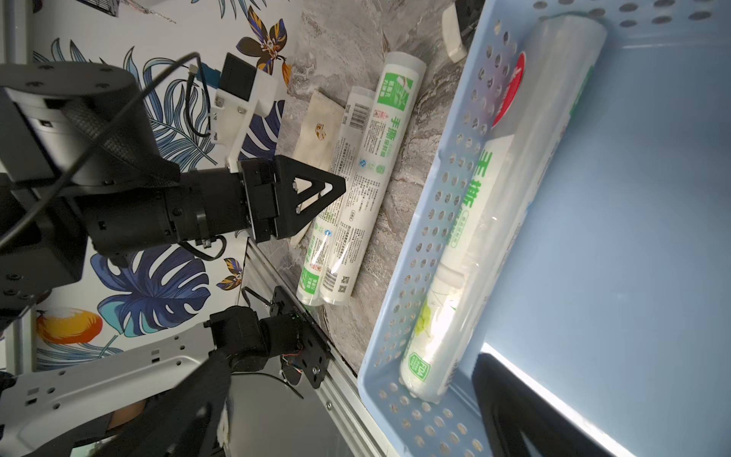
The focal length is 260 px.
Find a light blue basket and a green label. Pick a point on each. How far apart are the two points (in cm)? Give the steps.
Light blue basket: pixel (648, 137), depth ≈ 17.2 cm
Green label: pixel (397, 84), depth ≈ 30.1 cm
Offset across the image ≈ 17.8 cm
Depth offset = 30.1 - 17.2 = 12.9 cm
Distance = √(offset across the image² + depth offset²) = √(17.8² + 12.9²) = 22.0 cm
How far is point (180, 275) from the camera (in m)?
0.608
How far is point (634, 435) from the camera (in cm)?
16.9
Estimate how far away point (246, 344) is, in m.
0.383
